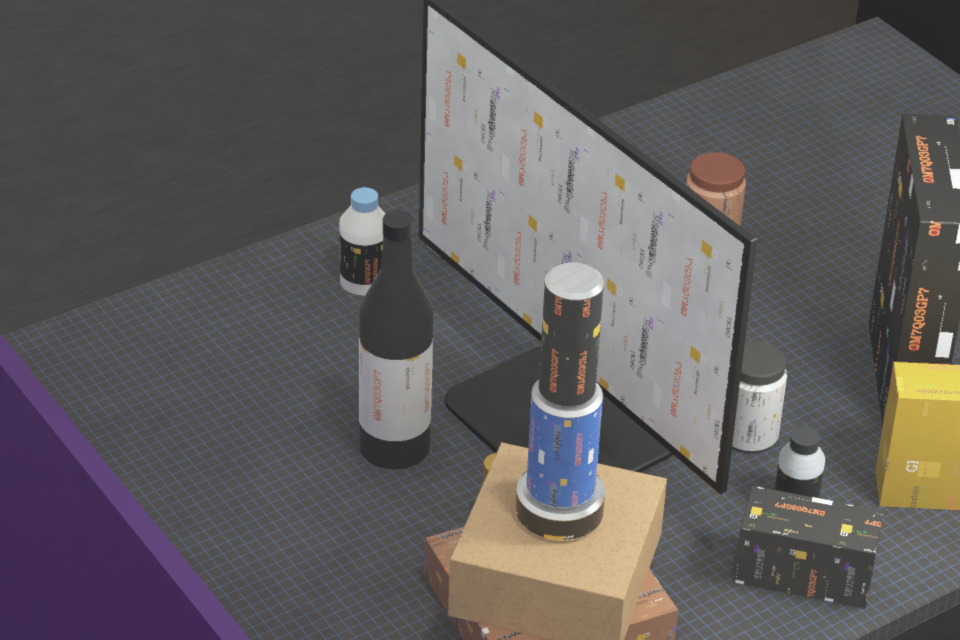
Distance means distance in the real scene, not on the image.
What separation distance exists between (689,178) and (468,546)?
717 mm

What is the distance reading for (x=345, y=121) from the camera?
4.442 m

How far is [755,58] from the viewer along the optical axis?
4.632m

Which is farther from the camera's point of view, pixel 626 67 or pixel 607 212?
pixel 626 67

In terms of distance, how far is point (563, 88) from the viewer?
4.540m

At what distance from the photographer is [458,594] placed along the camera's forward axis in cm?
251.0

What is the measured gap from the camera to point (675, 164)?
321.8 centimetres

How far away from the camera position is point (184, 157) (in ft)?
14.259

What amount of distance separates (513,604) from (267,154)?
6.491 ft

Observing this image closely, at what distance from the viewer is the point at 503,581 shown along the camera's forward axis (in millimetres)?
2482

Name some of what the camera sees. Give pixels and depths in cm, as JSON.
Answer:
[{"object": "bottle", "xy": [801, 464], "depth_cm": 268.7}, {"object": "jar", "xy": [760, 396], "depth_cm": 275.5}]

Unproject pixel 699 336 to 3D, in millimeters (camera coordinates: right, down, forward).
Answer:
(212, 16, 2543)

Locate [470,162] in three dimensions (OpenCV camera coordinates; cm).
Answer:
(-1.0, -16.6, 277.6)

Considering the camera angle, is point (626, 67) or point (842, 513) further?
point (626, 67)

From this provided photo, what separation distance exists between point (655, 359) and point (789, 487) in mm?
213

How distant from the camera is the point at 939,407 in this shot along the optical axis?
8.731 feet

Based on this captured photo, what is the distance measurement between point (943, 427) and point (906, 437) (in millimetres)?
39
